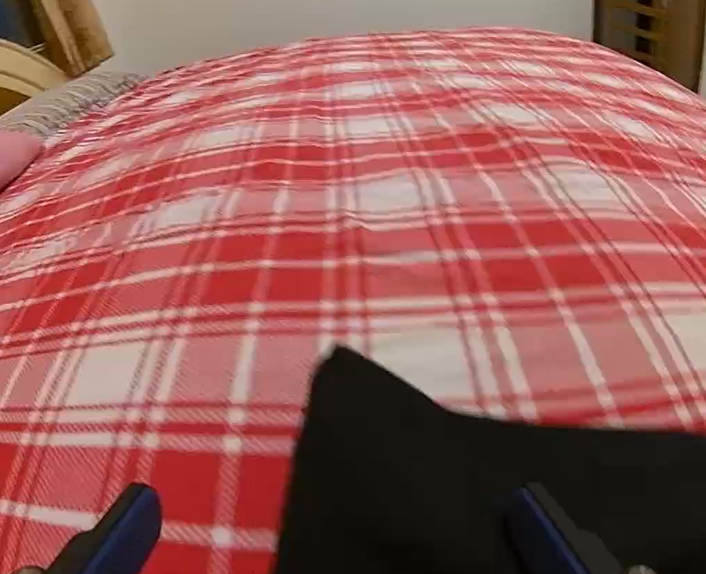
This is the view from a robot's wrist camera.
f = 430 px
The distance separating the surface at column 228, row 189 and the surface at column 375, row 38 is roughly 97.3 centimeters.
When the surface at column 89, row 365 and the surface at column 272, row 33 are compared by distance to the camera, the closer is the surface at column 89, row 365.
The surface at column 369, row 66 has a depth from the camera of 71.4 centimeters.
Relative to the camera, the surface at column 433, row 361 sits at a depth of 20.1 centimeters.
The range from the camera to the surface at column 228, row 189 is 36.4 centimeters.
In this image, the depth of the surface at column 375, row 38 is roughly 108.0 centimeters.
Measured from the camera, the surface at column 392, row 100 is 53.5 centimeters away.
